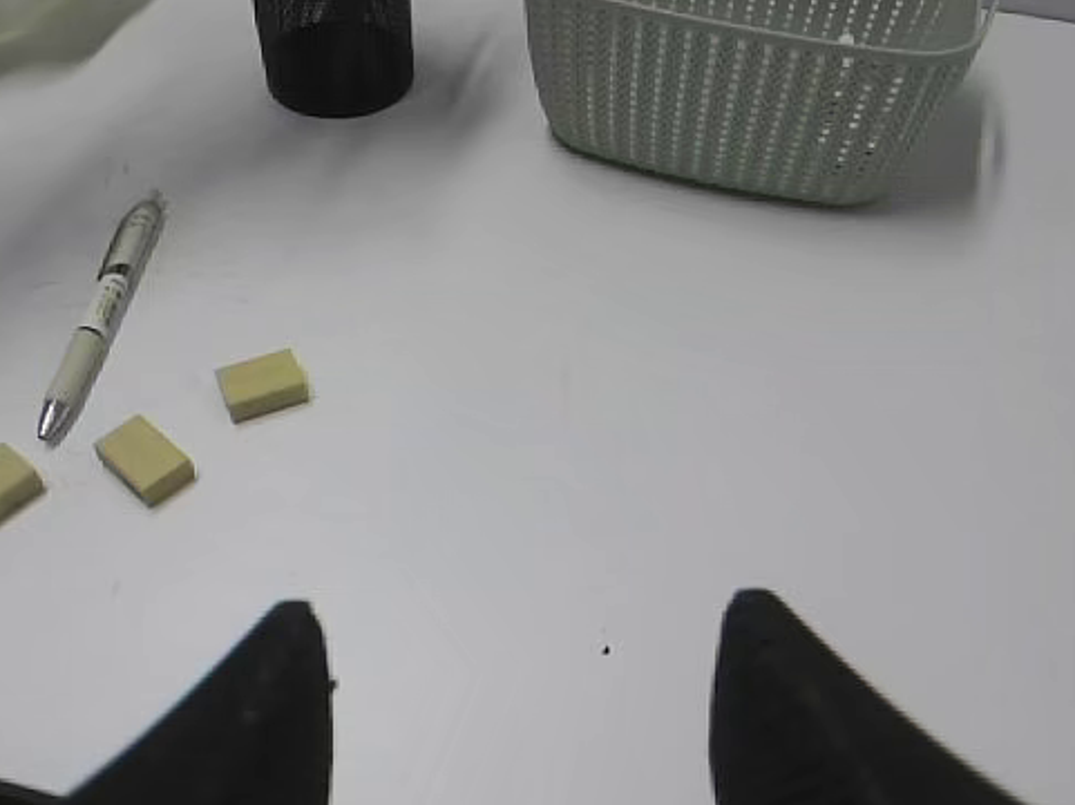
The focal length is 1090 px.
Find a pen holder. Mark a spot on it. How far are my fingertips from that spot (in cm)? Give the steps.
Where the fingertips would meet: pixel (528, 685), depth ≈ 12.1 cm
Pen holder: pixel (331, 39), depth ≈ 51.3 cm
Forward = object depth - fingertip depth = 51.3 - 12.1 = 39.2 cm
Right of the fingertips ≈ -9.5 cm
Down from the fingertips ≈ -21.9 cm
Distance = sqrt(forward^2 + right^2 + down^2) = sqrt(39.2^2 + (-9.5)^2 + (-21.9)^2) = 45.9 cm
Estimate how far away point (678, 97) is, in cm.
47.4
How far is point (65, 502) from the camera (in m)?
0.395
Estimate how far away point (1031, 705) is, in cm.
35.5
